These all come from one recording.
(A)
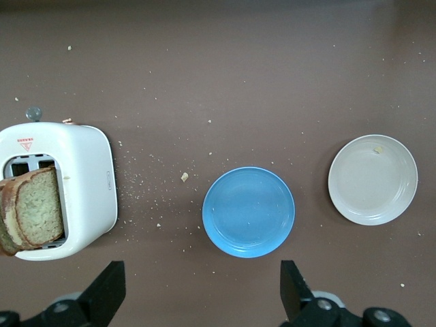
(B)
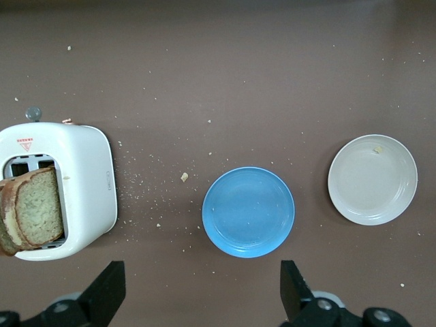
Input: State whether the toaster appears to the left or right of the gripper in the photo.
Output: left
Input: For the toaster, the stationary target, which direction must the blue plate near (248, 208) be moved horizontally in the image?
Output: left
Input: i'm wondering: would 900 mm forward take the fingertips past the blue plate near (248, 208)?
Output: yes
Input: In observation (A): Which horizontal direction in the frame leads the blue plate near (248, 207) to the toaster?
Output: left
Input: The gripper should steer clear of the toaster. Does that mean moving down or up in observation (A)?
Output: down
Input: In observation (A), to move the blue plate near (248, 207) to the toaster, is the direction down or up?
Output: up
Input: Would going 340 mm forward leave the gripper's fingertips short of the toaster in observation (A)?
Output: no
